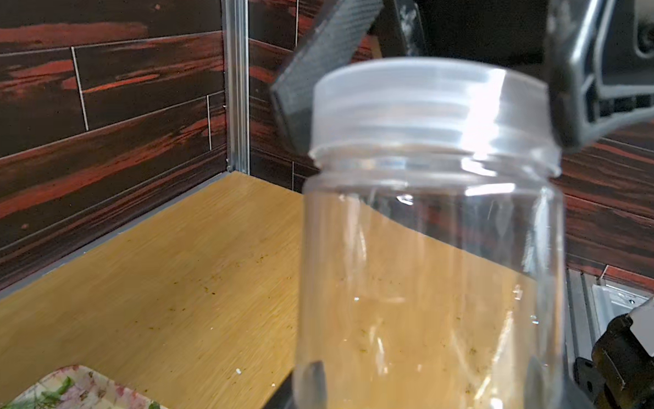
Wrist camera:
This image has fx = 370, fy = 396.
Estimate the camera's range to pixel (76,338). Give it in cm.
52.0 cm

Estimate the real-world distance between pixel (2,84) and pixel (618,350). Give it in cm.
73.4 cm

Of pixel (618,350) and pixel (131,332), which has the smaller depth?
Pixel (618,350)

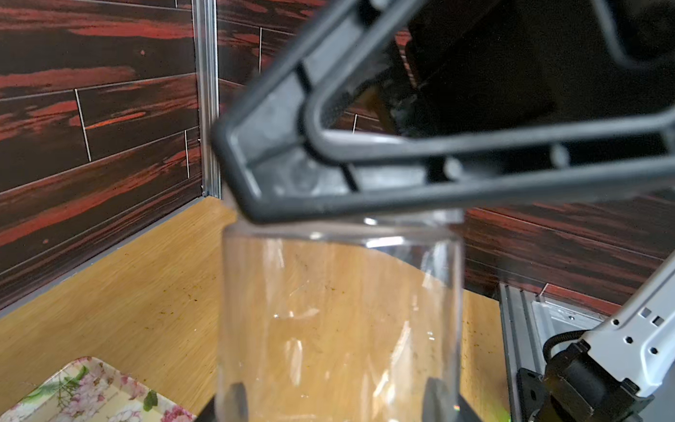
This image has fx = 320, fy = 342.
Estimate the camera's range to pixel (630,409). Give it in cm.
32.9 cm

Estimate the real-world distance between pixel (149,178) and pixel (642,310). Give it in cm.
76.8 cm

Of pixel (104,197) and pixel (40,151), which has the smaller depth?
Pixel (40,151)

